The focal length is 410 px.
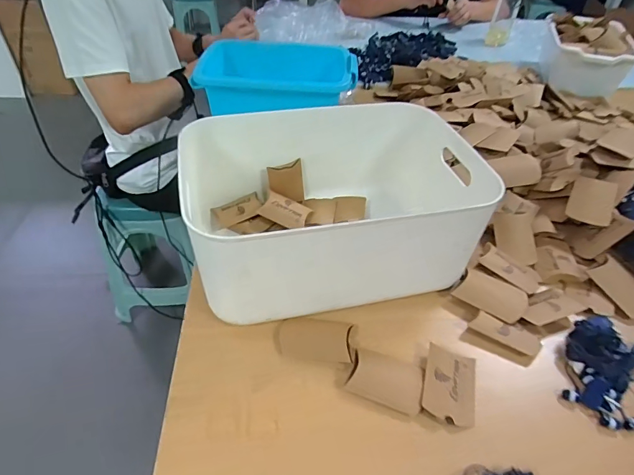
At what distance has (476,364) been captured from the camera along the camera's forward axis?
481 millimetres

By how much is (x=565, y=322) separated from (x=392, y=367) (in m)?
0.254

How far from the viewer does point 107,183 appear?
1119mm

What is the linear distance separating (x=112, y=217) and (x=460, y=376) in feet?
3.481

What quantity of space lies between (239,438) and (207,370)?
0.085 meters

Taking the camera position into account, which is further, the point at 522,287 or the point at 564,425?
the point at 522,287

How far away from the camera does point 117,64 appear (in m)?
0.862

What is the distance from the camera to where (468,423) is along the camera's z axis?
0.429m

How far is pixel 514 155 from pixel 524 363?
39.7 cm

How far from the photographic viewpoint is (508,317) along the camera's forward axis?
520mm

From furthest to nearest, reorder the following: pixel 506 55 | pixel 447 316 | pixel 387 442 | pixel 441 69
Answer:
pixel 506 55 > pixel 441 69 > pixel 447 316 > pixel 387 442

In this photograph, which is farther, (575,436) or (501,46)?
(501,46)

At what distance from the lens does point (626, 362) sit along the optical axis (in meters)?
0.489

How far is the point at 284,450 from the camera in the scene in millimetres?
407

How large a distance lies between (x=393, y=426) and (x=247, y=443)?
14.9 cm

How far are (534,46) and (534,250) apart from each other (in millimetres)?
1016

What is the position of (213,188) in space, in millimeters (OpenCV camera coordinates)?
(-165, -78, 654)

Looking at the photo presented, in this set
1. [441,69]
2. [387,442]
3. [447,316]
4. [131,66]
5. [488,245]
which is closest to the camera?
[387,442]

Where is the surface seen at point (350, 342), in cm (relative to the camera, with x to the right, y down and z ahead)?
(4.0, 12.5, 48.9)

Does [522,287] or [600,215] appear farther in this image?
[600,215]

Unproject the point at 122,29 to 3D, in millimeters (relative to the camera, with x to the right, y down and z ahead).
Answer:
(-419, -449, 887)

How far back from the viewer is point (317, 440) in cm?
41.2

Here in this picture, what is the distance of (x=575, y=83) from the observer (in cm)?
106.8
